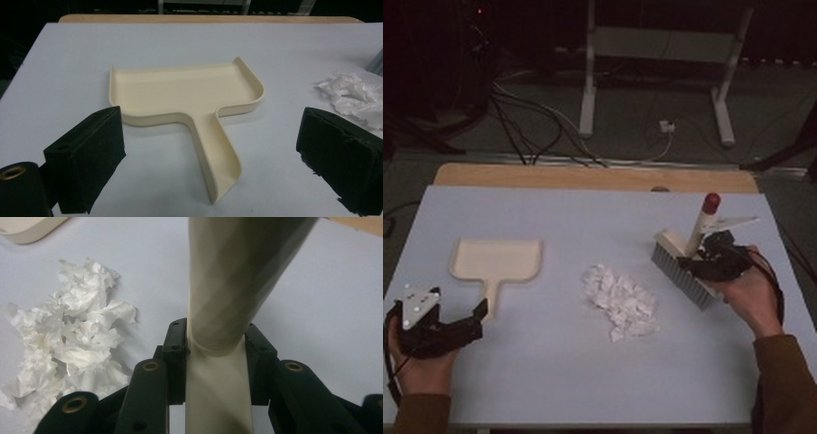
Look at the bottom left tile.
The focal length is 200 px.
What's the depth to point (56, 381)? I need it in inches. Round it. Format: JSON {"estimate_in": 6}
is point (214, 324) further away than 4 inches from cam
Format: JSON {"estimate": false}
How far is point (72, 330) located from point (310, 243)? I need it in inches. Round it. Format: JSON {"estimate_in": 11}
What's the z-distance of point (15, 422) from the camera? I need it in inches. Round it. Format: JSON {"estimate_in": 6}
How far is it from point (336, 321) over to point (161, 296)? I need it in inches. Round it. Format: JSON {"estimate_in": 7}
